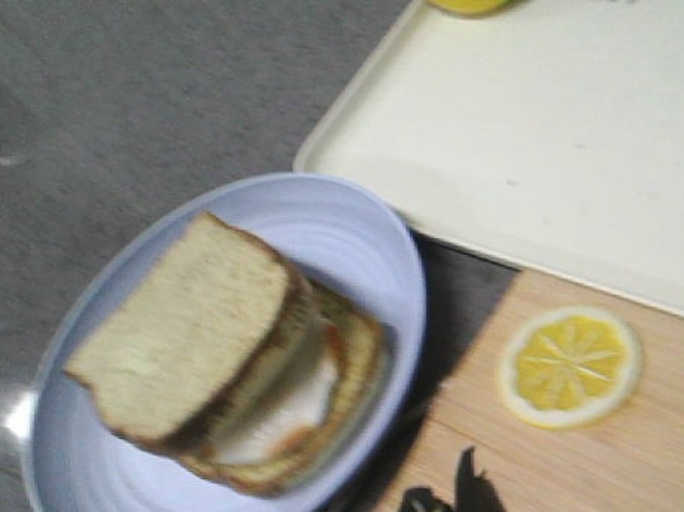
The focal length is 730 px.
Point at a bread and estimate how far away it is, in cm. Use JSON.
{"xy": [222, 323], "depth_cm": 32.3}
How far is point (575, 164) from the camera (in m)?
0.379
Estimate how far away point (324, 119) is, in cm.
46.8
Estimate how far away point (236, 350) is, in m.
0.312
